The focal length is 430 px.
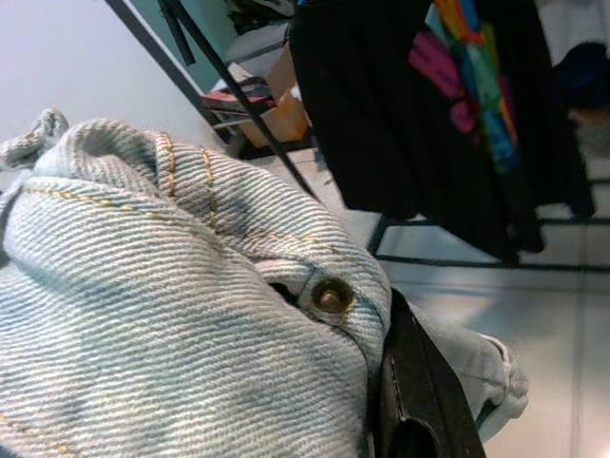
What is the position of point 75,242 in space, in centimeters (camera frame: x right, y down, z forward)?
(-3.5, 0.2, 6.5)

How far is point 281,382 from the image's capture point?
0.066 metres

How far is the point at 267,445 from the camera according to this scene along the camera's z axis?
62 mm

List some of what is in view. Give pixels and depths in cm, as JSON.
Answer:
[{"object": "buttoned waistband", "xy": [331, 296], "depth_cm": 7.6}]

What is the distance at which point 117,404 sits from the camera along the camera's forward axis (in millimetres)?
61

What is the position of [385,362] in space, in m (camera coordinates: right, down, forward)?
(0.014, 0.023, 0.074)

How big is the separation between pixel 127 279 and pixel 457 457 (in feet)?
0.183

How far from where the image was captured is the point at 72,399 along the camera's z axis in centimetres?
6.2

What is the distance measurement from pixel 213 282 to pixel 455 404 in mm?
44

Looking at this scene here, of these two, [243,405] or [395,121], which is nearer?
[243,405]

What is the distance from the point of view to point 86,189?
67 mm

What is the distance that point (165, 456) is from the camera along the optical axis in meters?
0.060

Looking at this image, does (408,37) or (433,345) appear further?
(408,37)

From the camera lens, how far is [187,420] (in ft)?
0.200

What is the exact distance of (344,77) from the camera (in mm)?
527

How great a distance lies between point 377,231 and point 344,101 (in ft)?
1.827

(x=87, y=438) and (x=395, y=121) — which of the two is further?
(x=395, y=121)

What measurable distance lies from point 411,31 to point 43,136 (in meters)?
0.493
